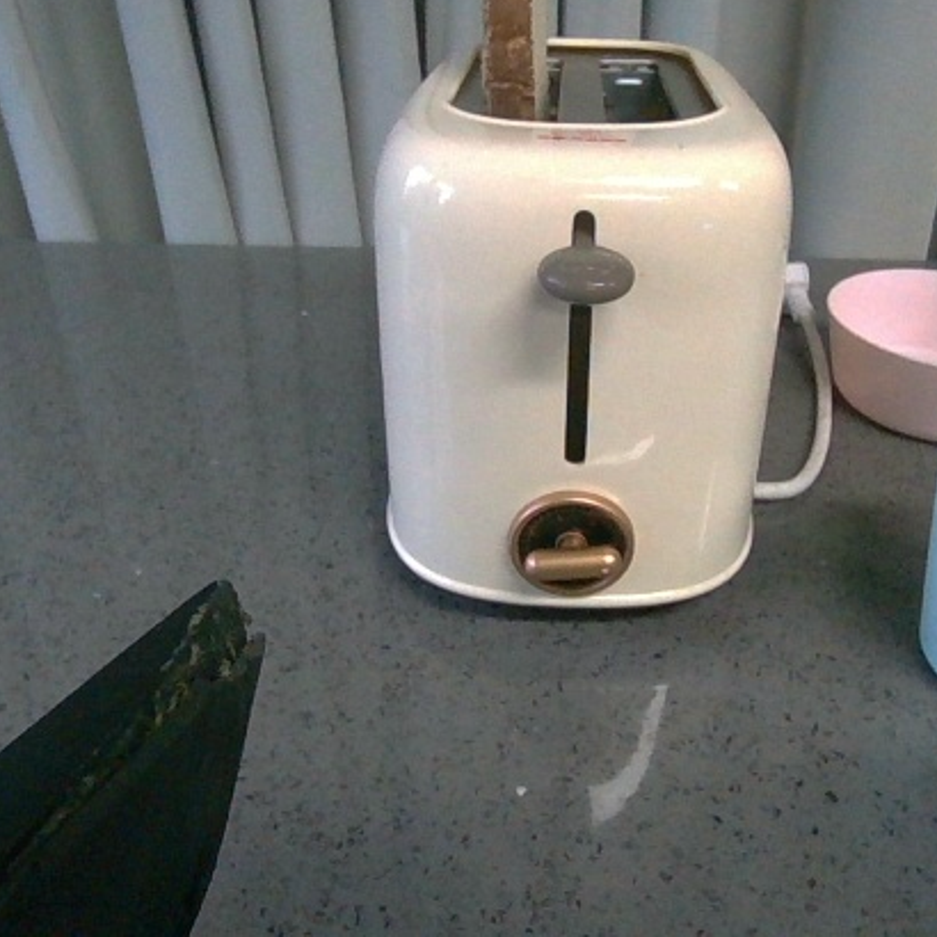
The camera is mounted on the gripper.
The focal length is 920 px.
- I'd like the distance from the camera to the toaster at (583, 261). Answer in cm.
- About 22.6 cm
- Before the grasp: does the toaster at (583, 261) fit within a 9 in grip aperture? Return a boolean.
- True
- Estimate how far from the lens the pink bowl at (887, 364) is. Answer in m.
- About 0.401 m
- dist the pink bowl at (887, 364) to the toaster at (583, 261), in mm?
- About 227 mm
